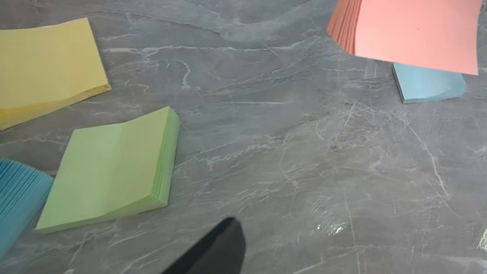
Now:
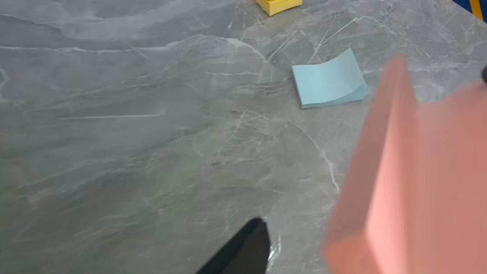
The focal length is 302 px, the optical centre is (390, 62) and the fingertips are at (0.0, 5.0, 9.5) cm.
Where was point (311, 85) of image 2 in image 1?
[412, 82]
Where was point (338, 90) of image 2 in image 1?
[437, 87]
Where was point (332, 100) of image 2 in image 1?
[431, 97]
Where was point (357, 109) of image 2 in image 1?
[455, 106]
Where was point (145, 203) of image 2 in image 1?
[283, 175]
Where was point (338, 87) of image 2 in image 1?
[437, 85]
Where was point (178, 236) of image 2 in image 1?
[309, 206]
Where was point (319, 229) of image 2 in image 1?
[425, 217]
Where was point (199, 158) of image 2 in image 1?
[321, 141]
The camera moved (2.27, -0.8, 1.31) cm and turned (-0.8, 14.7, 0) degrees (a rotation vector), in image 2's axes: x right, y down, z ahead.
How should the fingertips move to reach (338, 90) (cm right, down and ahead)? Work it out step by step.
Match in image 1: (437, 87)
Lens distortion: small
Without the rotation = (437, 87) rotated by (0.8, -14.7, 0) degrees = (359, 83)
Shift in x = 359 - 338 = 21 px
Pixels from centre = 359 - 390 = -31 px
Depth = (focal length · move right - pixels from centre · move ahead) / shift = (302 · 2.27 - (-31) · 1.31) / 21 = (685.54 - (-40.61)) / 21 = 726.15 / 21 = 34.6 cm
Right of the camera = (x - centre x) · depth / focal length = (338 - 390) · 34.6 / 302 = -6.0 cm
Down from the camera = (y - centre y) · depth / focal length = (90 - 62) · 34.6 / 302 = 3.2 cm
From the fingertips = (right, down, depth) - fingertips = (-6.0, 3.2, 34.6) - (0.0, 5.0, 9.5) = (-6.0, -1.8, 25.1) cm
Between the fingers? no
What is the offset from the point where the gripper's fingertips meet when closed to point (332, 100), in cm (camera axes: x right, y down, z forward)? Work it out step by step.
Match in image 1: (431, 97)
Lens distortion: small
Without the rotation = (431, 97) rotated by (0.8, -14.7, 0) degrees = (353, 93)
Shift in x = 353 - 332 = 21 px
Pixels from centre = 353 - 390 = -37 px
Depth = (focal length · move right - pixels from centre · move ahead) / shift = (302 · 2.27 - (-37) · 1.31) / 21 = (685.54 - (-48.47)) / 21 = 734.01 / 21 = 35.0 cm
Right of the camera ≈ -6.7 cm
Down from the camera ≈ 4.2 cm
From the fingertips = (right, down, depth) - fingertips = (-6.7, 4.2, 35.0) - (0.0, 5.0, 9.5) = (-6.7, -0.8, 25.5) cm
Between the fingers? no
